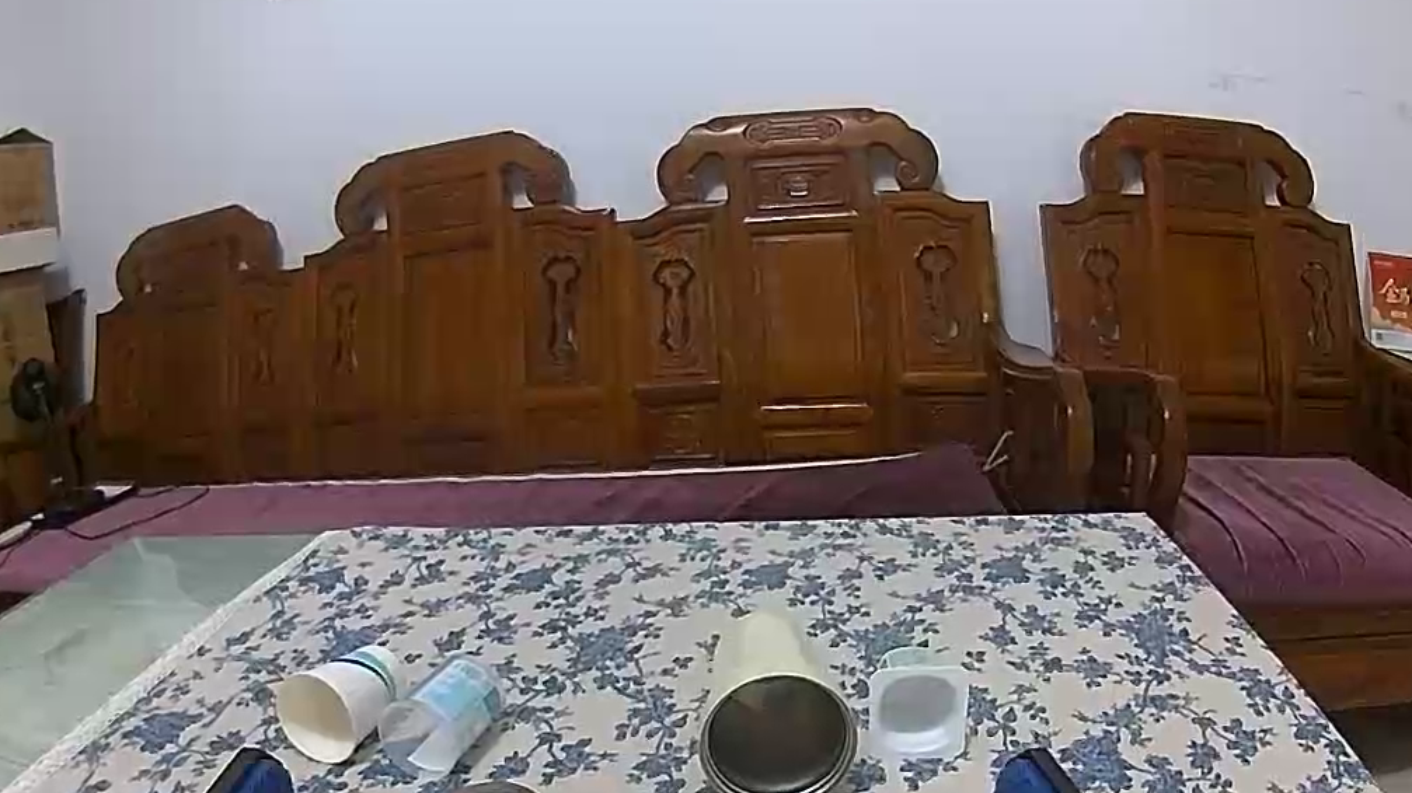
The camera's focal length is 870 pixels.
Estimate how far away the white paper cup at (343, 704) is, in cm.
59.3
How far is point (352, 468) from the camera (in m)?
1.767
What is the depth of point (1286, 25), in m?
1.167
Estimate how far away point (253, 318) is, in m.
1.792
